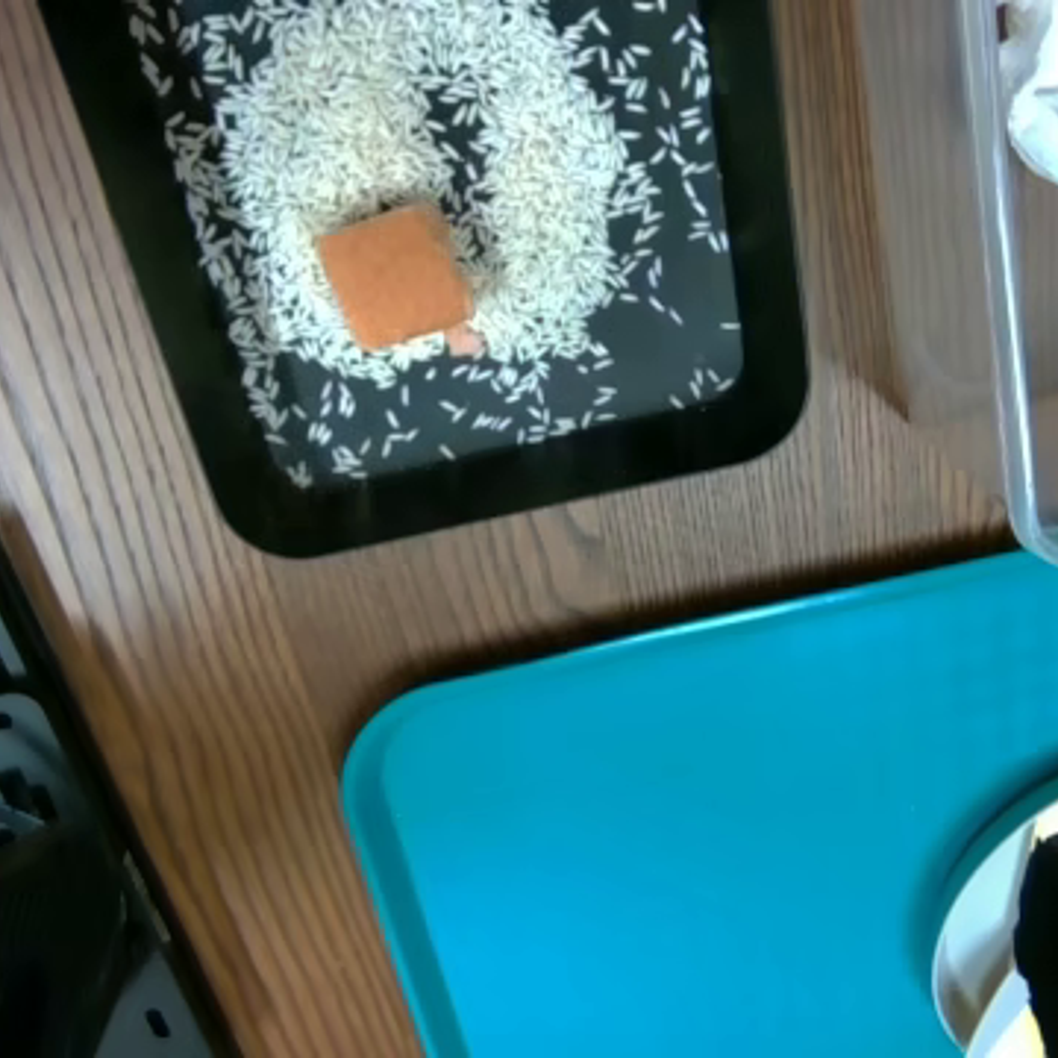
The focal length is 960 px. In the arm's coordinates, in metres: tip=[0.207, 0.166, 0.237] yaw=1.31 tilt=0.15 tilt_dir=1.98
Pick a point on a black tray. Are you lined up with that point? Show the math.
Black tray: at (304, 524)
Spot straight below the gripper: (482, 377)
Error right in the picture ~ -0.062 m
Error up in the picture ~ -0.049 m
Picture right, in the arm's axes = (cos(yaw), sin(yaw)) = (cos(1.31), sin(1.31)) = (0.258, 0.966)
Picture up, in the arm's axes = (-sin(yaw), cos(yaw)) = (-0.966, 0.258)
Move = error right * picture right + error up * picture up = -0.062 * (0.258, 0.966) + (-0.049) * (-0.966, 0.258) = (0.031, -0.073) m
New position = tip + move = (0.207, 0.166) + (0.031, -0.073) = (0.238, 0.093) m
Length of the move = sqrt(0.031**2 + (-0.073)**2) = 0.079 m
Lined up (within 0.02 m)? 0.079 >= 0.02, so no
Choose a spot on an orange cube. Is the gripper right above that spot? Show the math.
Orange cube: at (386, 260)
Spot straight below the gripper: (482, 377)
Error right in the picture ~ -0.028 m
Error up in the picture ~ 0.040 m
Picture right, in the arm's axes = (cos(yaw), sin(yaw)) = (cos(1.31), sin(1.31)) = (0.258, 0.966)
Picture up, in the arm's axes = (-sin(yaw), cos(yaw)) = (-0.966, 0.258)
Move = error right * picture right + error up * picture up = -0.028 * (0.258, 0.966) + 0.040 * (-0.966, 0.258) = (-0.046, -0.017) m
New position = tip + move = (0.207, 0.166) + (-0.046, -0.017) = (0.161, 0.149) m
Length of the move = sqrt((-0.046)**2 + (-0.017)**2) = 0.049 m
Lined up (within 0.02 m)? 0.049 >= 0.02, so no
